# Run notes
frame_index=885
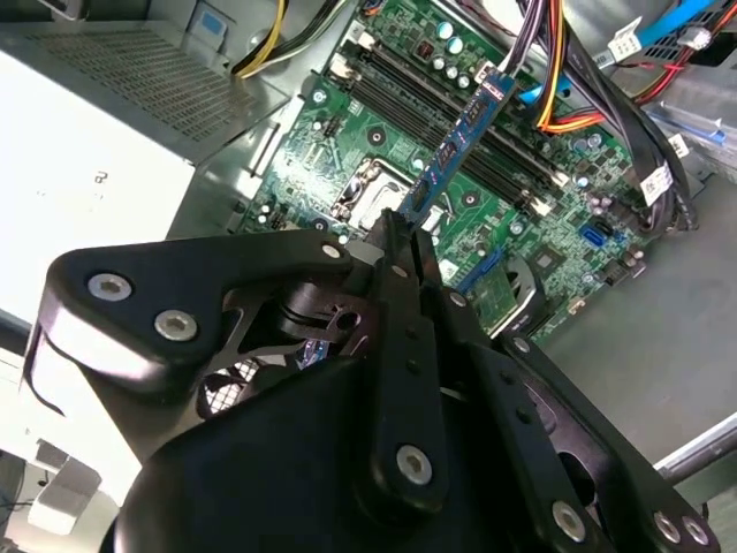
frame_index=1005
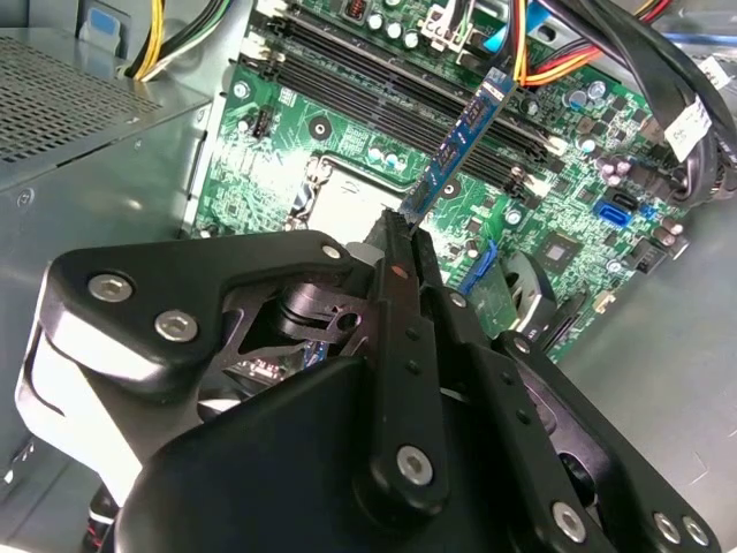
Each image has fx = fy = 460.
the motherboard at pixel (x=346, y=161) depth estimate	241 millimeters.
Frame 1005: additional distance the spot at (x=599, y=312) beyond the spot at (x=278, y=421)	205 millimeters.
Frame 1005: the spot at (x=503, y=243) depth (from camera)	258 millimeters.
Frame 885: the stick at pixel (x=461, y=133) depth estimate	155 millimeters.
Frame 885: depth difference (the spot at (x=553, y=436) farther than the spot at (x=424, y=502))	45 millimeters.
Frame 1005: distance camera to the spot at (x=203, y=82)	239 millimeters.
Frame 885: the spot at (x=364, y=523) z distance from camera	62 millimeters.
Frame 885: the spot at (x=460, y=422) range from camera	89 millimeters.
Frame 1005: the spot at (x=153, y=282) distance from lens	78 millimeters.
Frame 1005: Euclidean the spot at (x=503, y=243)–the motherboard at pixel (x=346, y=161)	99 millimeters.
